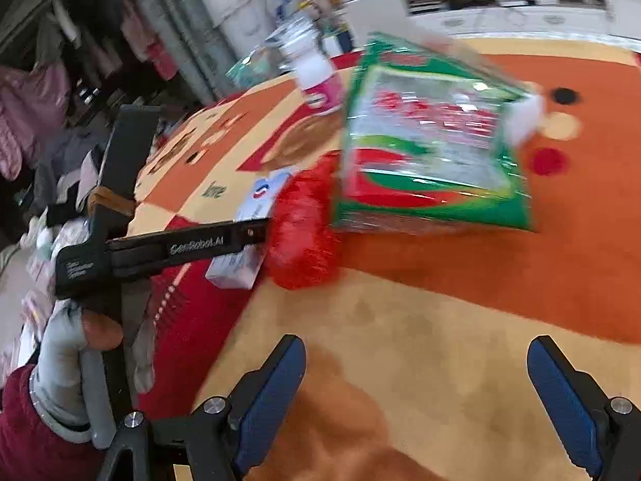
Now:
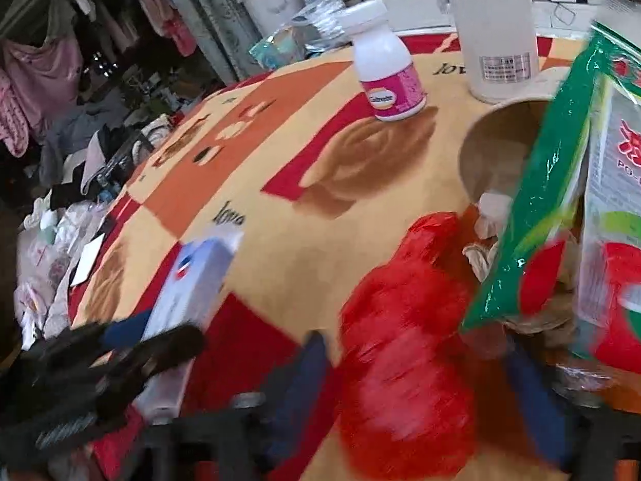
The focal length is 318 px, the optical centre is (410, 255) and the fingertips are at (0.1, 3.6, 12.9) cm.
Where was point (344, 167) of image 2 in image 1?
[290, 147]
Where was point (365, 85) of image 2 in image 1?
[304, 92]
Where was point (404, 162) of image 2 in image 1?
[326, 138]
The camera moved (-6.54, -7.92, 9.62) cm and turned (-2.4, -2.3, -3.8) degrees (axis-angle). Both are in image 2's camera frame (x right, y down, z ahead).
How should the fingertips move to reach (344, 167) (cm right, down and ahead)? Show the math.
Same point in image 1: (290, 147)
Lens distortion: too large to triangulate
Depth by eye ≈ 23.9 cm
Right of the camera ≈ -5.2 cm
Down from the camera ≈ -6.9 cm
Offset = (right, down, depth) − fingertips = (-5.2, -6.9, 23.9) − (0.1, 3.6, 12.9) = (-5.3, -10.5, 11.0) cm
If I closed now, would that point be between the fingertips? no
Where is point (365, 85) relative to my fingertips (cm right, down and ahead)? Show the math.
Same point in image 1: (304, 92)
Lens distortion: too large to triangulate
Depth by eye ≈ 24.1 cm
Right of the camera ≈ -3.8 cm
Down from the camera ≈ -14.5 cm
Offset = (right, down, depth) − fingertips = (-3.8, -14.5, 24.1) − (0.1, 3.6, 12.9) = (-3.9, -18.1, 11.2) cm
If I closed now, would that point be between the fingertips? no
